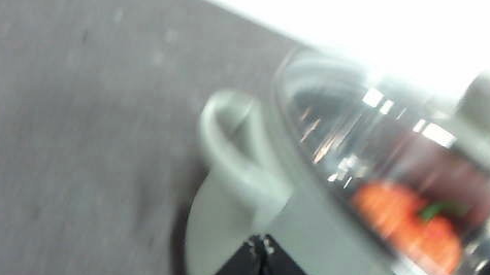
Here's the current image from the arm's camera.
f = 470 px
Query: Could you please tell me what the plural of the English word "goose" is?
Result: Geese
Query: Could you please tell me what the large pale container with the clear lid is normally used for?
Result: It is normally used for cooking food.
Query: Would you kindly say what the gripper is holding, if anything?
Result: The gripper doesn't appear to be holding anything.
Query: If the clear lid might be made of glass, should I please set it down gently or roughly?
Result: Gently
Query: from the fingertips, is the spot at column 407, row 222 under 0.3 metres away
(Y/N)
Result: Y.
